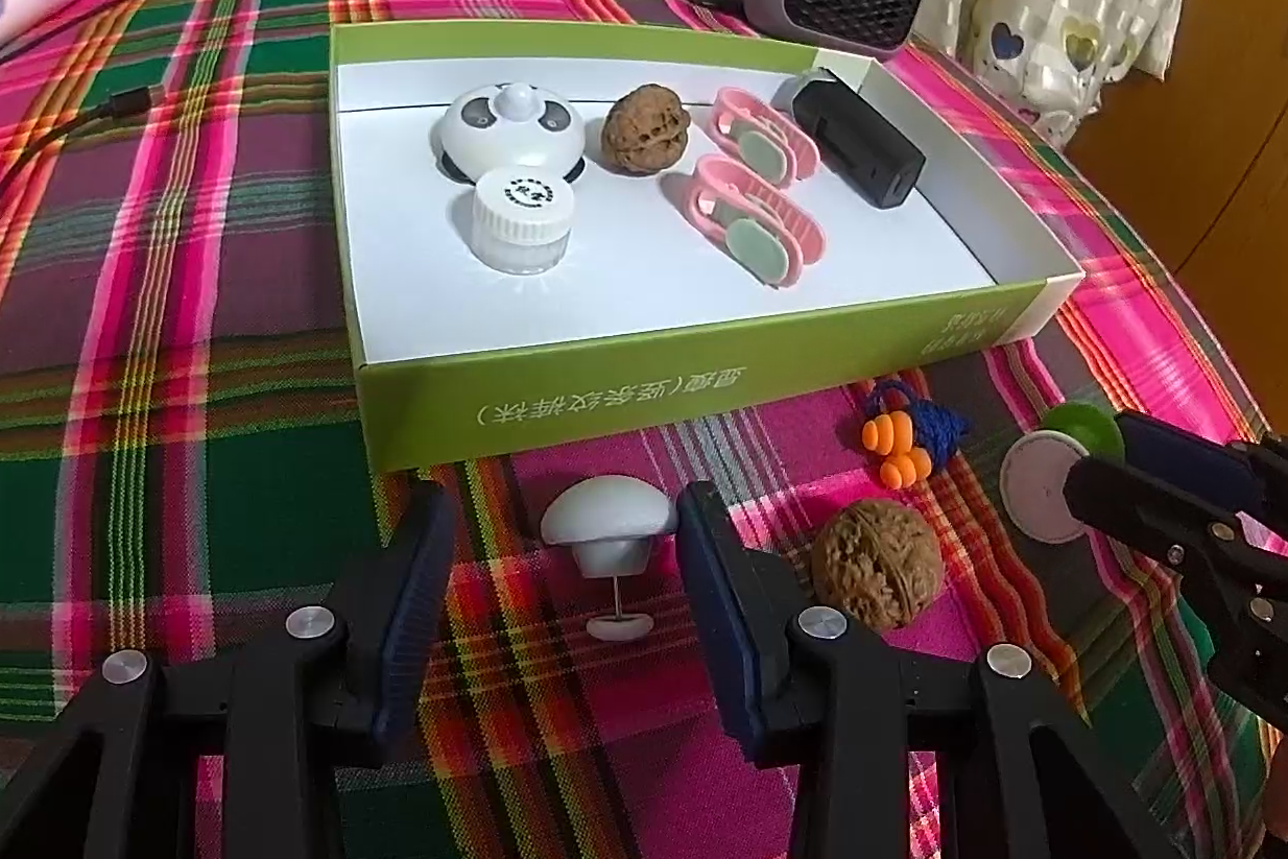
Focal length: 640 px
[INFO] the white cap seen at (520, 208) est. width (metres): 0.025
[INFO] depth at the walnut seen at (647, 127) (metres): 0.194
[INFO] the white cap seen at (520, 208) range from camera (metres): 0.160
